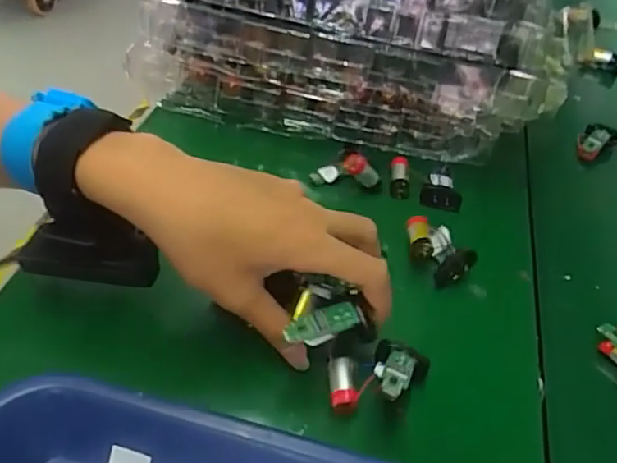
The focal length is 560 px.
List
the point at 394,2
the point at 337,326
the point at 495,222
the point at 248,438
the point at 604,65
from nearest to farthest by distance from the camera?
the point at 248,438, the point at 337,326, the point at 394,2, the point at 495,222, the point at 604,65

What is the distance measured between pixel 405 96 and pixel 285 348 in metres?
0.238

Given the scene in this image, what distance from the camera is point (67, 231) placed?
0.303m

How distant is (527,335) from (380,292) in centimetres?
29.5

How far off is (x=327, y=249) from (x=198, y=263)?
2.67 inches

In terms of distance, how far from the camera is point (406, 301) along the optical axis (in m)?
0.580

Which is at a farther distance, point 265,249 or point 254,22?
point 254,22

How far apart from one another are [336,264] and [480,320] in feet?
1.012

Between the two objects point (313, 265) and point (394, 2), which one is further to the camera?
point (394, 2)

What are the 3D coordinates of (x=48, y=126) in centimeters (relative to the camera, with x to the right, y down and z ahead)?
(-13.3, -5.4, 29.0)

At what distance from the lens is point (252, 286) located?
0.982ft

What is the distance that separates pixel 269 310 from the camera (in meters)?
0.309

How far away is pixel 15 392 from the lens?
0.273 metres

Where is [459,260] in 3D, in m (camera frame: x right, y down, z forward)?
(0.105, 0.020, 0.384)

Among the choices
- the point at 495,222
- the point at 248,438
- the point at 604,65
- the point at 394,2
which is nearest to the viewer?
the point at 248,438

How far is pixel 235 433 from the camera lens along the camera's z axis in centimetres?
27.4

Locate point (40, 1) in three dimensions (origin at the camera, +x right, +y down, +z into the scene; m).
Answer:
(-1.036, -0.892, 2.200)

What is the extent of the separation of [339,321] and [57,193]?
164 mm

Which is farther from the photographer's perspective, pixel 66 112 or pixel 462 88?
pixel 462 88

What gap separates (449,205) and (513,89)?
0.335 ft

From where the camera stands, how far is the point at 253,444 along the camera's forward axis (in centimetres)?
27.2

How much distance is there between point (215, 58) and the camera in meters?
0.470

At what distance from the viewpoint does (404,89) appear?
44.7 cm
